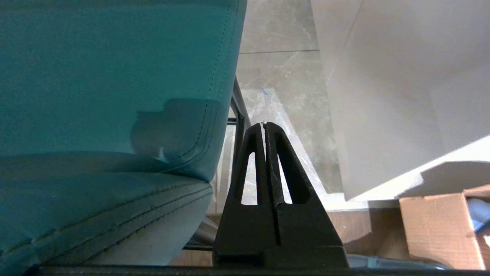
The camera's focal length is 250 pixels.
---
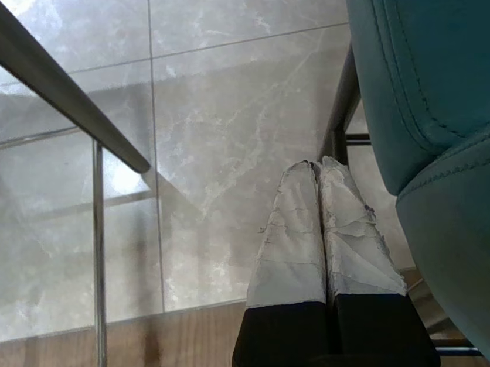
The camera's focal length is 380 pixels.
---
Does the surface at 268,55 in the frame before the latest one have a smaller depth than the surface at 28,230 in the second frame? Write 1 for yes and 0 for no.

0

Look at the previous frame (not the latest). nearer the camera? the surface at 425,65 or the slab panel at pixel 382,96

surface at 425,65

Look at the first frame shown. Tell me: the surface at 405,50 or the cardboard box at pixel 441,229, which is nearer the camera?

surface at 405,50

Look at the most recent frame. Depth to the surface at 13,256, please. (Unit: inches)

30.8

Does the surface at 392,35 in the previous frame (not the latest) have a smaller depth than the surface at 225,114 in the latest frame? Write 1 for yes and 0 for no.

1

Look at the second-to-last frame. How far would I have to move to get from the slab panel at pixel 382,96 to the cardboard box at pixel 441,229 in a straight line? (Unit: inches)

12.5

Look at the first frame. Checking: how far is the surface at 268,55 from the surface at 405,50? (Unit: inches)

22.1

